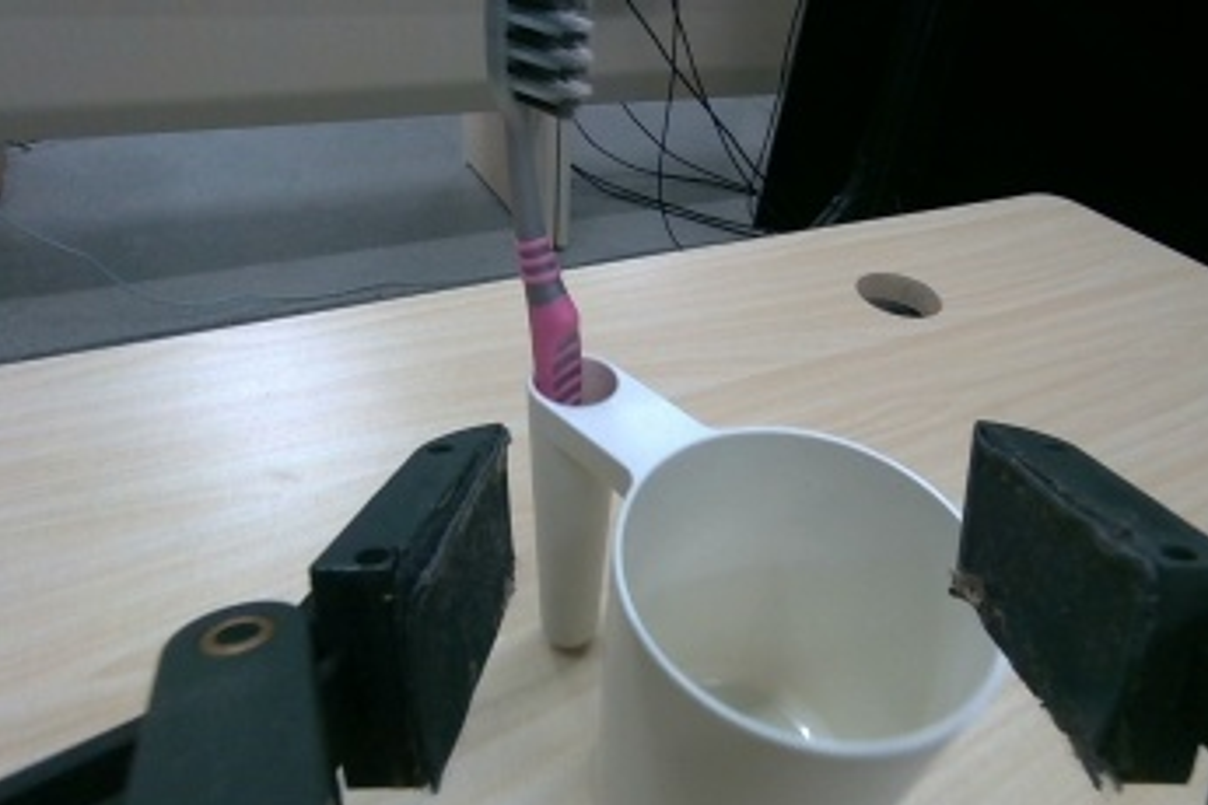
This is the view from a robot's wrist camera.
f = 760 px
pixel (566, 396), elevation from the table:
10 cm.
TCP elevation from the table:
13 cm.
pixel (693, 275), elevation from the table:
0 cm.
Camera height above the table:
20 cm.
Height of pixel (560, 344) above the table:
11 cm.
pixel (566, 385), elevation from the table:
10 cm.
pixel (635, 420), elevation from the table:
10 cm.
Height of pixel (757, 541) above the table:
7 cm.
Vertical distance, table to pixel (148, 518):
0 cm.
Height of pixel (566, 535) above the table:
5 cm.
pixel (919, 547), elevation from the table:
8 cm.
